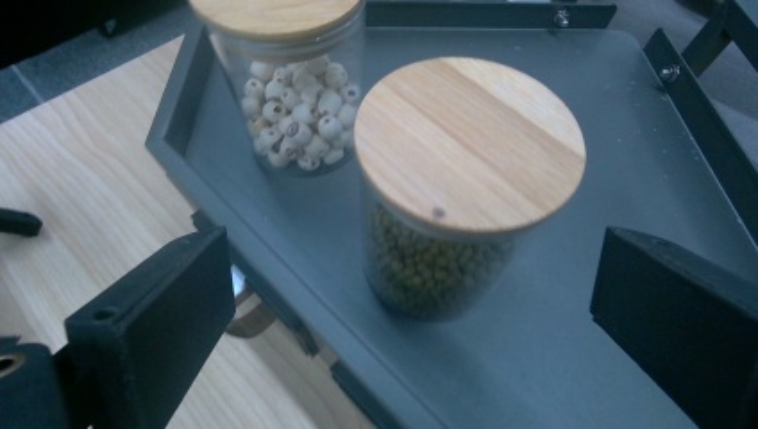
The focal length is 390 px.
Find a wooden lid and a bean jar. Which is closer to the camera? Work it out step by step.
Wooden lid: at (469, 142), depth ~ 10.7 cm
Bean jar: at (288, 42), depth ~ 13.4 cm
Depths: 10.7 < 13.4
Closer: wooden lid
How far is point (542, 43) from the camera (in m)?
0.25
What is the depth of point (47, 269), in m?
0.30
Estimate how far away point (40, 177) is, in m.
0.34
